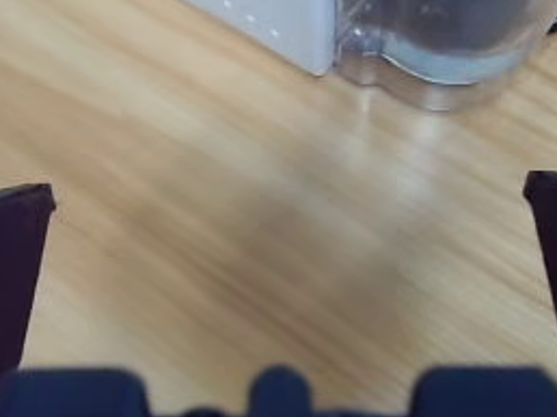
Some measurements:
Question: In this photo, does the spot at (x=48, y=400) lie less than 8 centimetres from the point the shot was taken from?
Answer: yep

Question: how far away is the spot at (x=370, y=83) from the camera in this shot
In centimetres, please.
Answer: 26.8 centimetres

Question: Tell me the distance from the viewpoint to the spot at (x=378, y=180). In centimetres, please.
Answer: 26.1 centimetres

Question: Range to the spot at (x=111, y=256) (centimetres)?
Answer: 26.2 centimetres

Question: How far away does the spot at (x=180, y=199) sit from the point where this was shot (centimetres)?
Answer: 26.6 centimetres

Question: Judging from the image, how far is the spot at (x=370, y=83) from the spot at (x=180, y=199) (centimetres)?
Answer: 9.3 centimetres

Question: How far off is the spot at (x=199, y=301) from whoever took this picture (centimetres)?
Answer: 25.4 centimetres

